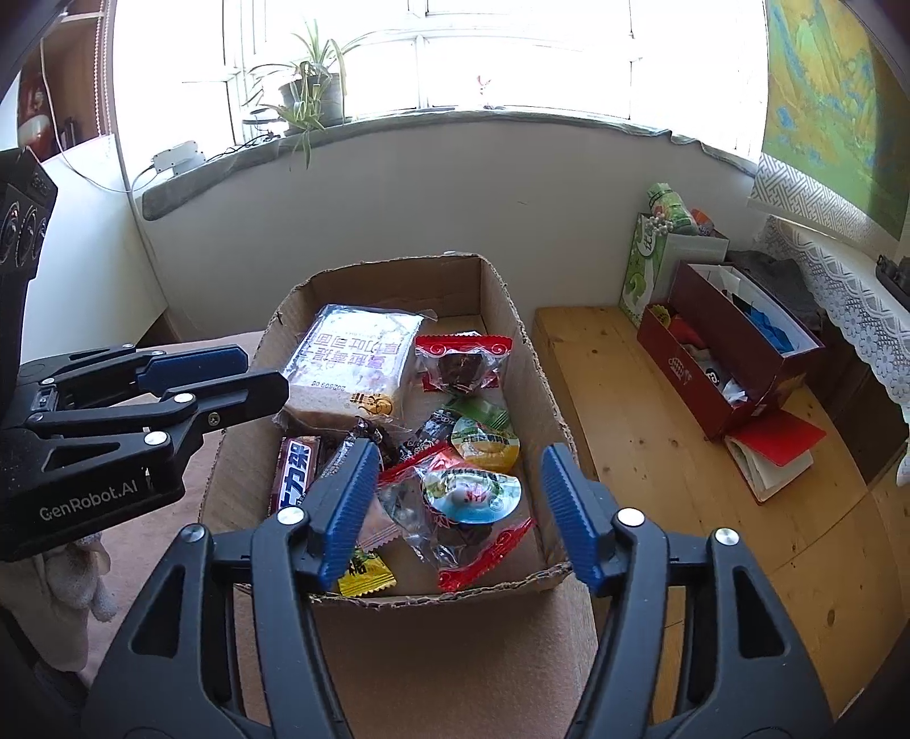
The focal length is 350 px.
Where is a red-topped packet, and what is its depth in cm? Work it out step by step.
Position in the image: (459, 365)
Endpoints: (422, 364), (504, 364)
Size in the image = 504 - 422 = 82 px
True size ≈ 4.9 cm
Depth = focal length * true size / size in the image = 350 * 4.9 / 82 = 20.9 cm
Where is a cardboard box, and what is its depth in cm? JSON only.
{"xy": [459, 286], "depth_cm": 31.3}
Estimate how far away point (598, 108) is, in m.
1.076
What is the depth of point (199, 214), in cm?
56.8
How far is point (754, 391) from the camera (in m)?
0.422
